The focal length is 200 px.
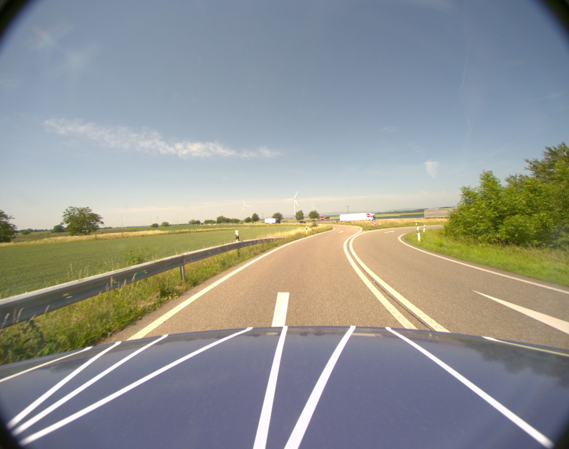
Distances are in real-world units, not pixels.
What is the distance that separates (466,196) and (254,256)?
13632mm

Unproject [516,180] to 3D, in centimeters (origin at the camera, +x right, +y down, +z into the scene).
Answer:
(2164, -434, 1870)

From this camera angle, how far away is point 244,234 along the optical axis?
168 ft

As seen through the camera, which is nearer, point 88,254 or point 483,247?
point 483,247

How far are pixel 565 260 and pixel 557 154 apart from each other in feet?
53.6

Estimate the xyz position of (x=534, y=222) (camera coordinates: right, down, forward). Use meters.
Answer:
(12.62, -0.21, 10.13)

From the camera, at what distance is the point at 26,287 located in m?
13.6

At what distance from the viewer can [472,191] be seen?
12.4 metres

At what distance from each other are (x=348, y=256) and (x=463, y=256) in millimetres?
5501

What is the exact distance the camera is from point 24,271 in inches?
737

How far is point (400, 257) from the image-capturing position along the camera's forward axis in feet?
31.3

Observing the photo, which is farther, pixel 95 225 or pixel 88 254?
pixel 95 225

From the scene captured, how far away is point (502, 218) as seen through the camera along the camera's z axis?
11.9 meters

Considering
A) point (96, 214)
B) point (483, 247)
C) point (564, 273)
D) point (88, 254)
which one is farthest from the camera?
point (96, 214)

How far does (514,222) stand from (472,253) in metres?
3.11

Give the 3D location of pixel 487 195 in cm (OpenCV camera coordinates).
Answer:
(1175, -180, 1161)

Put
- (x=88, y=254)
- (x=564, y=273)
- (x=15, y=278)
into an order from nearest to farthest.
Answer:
1. (x=564, y=273)
2. (x=15, y=278)
3. (x=88, y=254)

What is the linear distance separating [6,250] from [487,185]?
65.6m

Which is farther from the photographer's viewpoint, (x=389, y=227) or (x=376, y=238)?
(x=389, y=227)

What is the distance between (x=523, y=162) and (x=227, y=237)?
4400 centimetres

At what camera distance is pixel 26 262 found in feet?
75.3

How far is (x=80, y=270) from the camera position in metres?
18.4

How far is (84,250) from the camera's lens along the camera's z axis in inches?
1234
